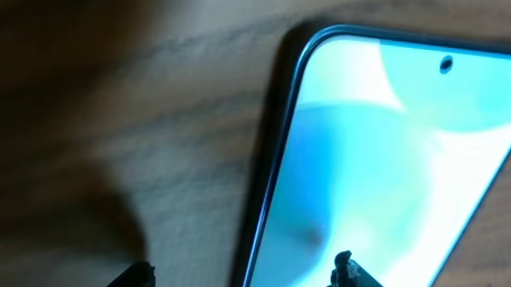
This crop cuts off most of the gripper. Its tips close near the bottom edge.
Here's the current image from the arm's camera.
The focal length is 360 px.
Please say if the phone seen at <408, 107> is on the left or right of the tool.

Easy: right.

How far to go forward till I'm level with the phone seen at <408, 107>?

1.3 cm more.

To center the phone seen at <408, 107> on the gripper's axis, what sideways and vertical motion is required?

Go 4.4 cm right and 4.3 cm up.

